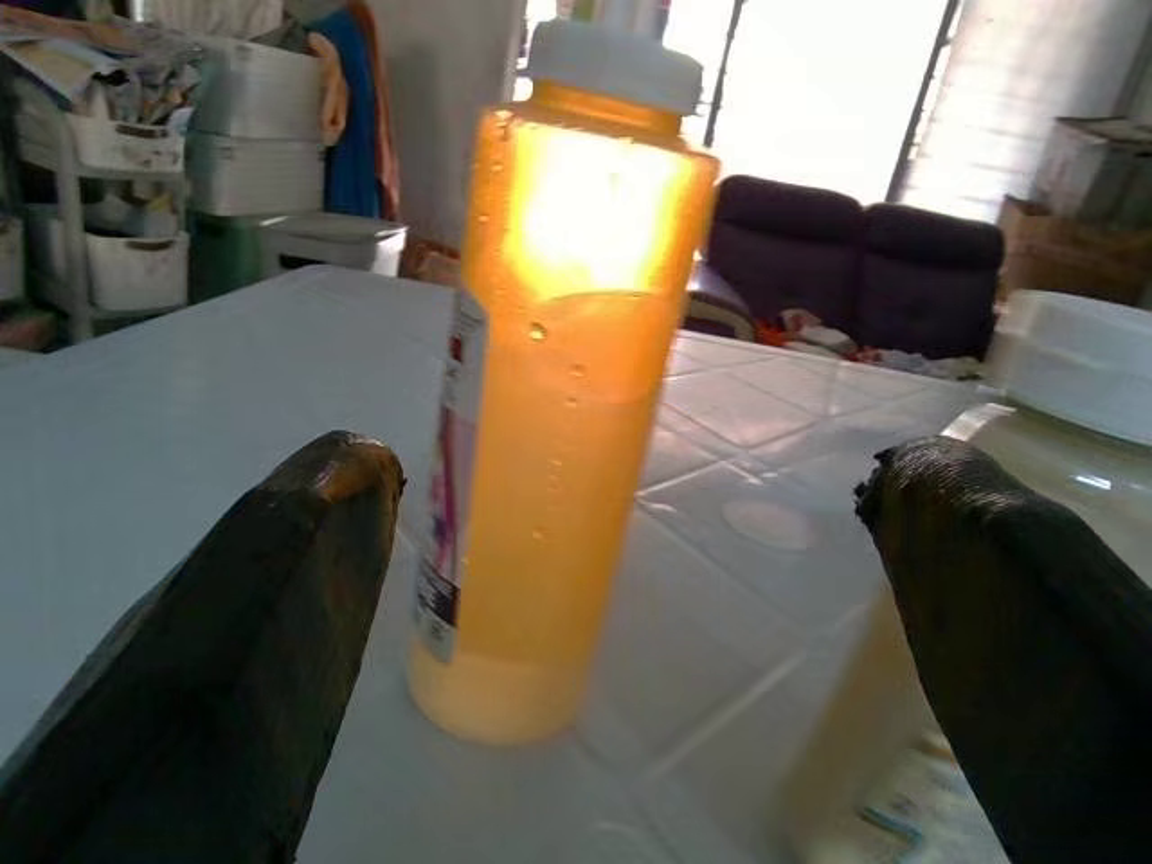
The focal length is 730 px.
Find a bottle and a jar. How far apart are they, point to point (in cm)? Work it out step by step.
Bottle: pixel (557, 395), depth ≈ 16.2 cm
Jar: pixel (1080, 362), depth ≈ 12.4 cm
Gap in the image plane ≈ 9.1 cm
Depth gap = 16.2 − 12.4 = 3.8 cm
Total distance = √(gap in the image plane² + depth gap²) = √(9.1² + 3.8²) = 9.9 cm
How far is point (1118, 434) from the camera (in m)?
0.120
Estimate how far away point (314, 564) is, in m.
0.069
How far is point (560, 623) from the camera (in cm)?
18.2
